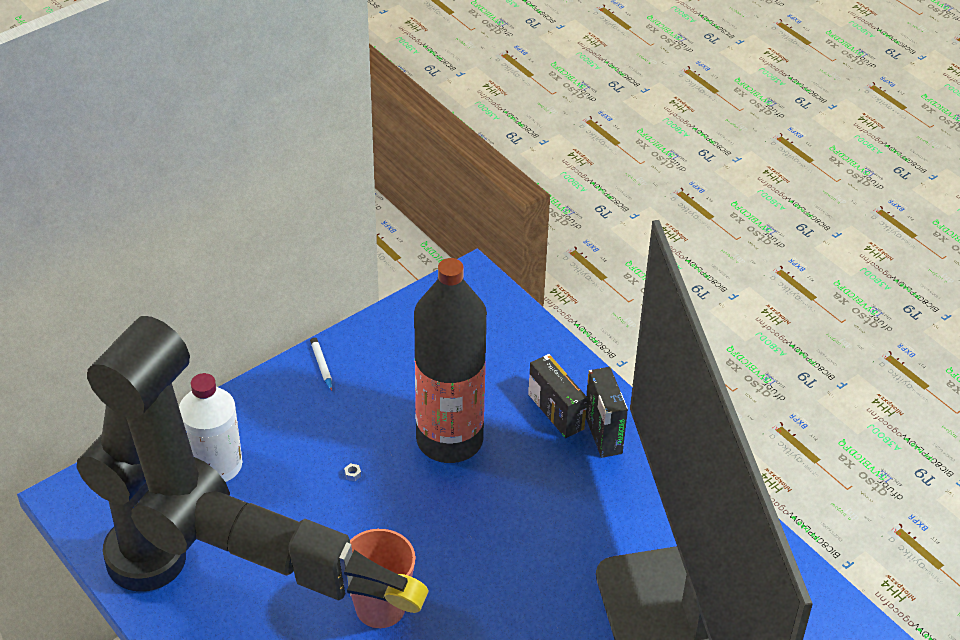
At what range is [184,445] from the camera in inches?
72.70

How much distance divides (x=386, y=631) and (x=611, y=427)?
390 mm

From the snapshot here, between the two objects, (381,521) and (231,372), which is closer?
(381,521)

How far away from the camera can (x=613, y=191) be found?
12.489 ft

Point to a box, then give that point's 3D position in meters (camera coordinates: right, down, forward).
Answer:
[606,412], at (0.159, 0.116, 2.169)

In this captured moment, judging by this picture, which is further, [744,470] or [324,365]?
[324,365]

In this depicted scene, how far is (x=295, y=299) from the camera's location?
108.38 inches

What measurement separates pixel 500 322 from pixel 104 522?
0.607 meters

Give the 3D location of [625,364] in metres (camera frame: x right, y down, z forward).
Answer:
(0.291, 0.089, 3.451)

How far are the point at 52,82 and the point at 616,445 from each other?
2.796ft

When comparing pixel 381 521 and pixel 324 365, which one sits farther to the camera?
pixel 324 365

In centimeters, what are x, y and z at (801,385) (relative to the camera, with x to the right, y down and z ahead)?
(63.6, 13.0, 342.0)

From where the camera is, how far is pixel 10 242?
2.297 meters

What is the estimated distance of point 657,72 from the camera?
4100 millimetres

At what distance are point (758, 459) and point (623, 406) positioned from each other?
117.6cm

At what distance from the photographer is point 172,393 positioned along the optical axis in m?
1.830

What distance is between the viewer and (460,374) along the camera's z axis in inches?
82.79

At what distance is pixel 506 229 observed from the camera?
339.8 cm
